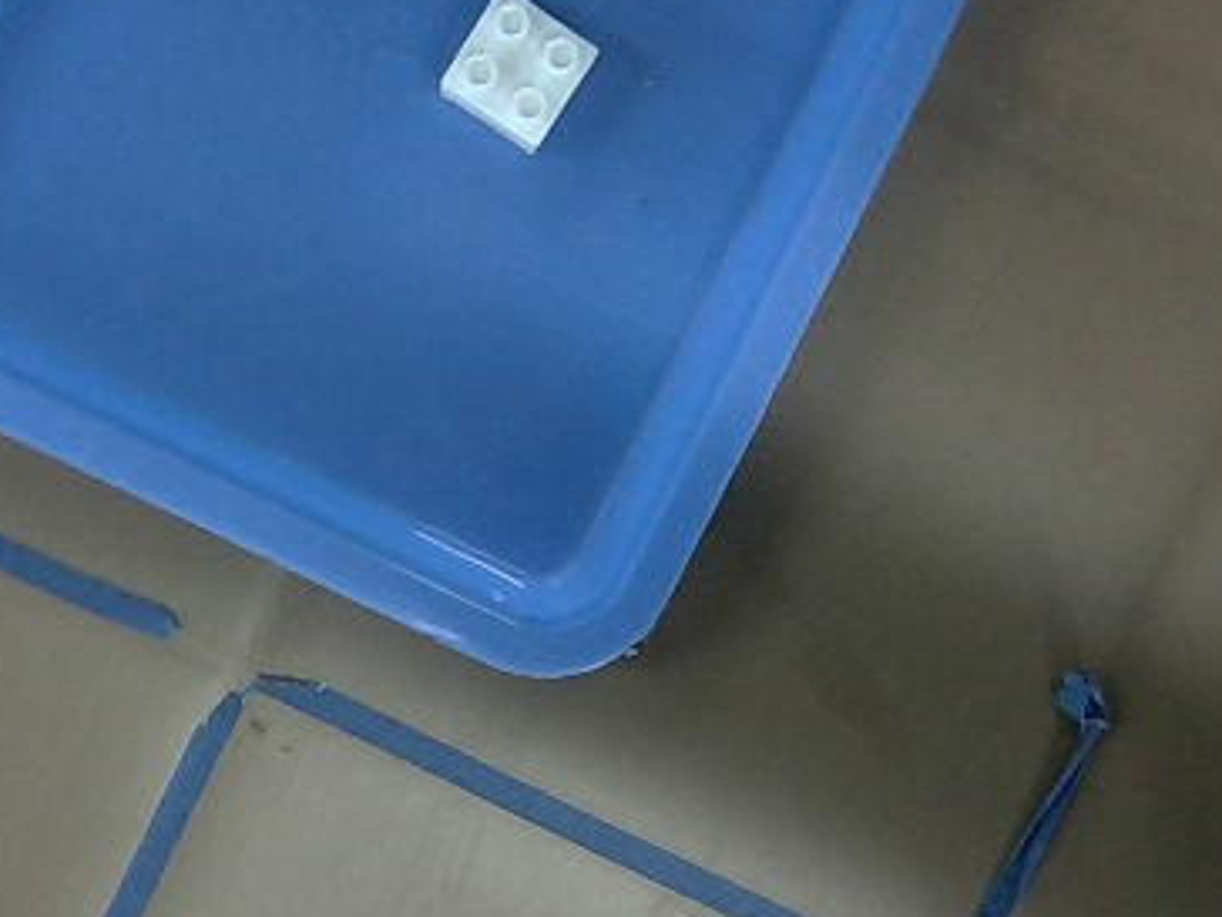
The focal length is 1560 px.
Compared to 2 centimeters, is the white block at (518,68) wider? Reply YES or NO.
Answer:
YES
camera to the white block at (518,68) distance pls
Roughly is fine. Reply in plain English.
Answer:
The white block at (518,68) appears at a camera distance of 43 centimeters.
